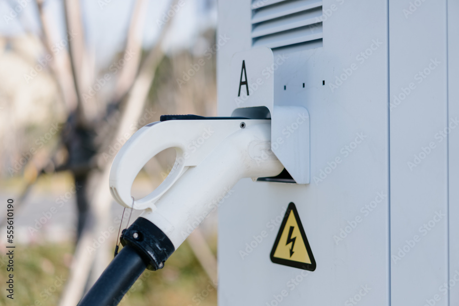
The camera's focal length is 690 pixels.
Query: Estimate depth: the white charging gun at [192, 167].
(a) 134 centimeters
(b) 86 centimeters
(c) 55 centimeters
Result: (b)
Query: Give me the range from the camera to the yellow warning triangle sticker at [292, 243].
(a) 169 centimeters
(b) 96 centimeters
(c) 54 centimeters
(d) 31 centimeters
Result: (b)
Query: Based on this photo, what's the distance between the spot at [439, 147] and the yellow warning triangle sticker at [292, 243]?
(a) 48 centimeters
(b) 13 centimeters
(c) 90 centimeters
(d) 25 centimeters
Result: (d)
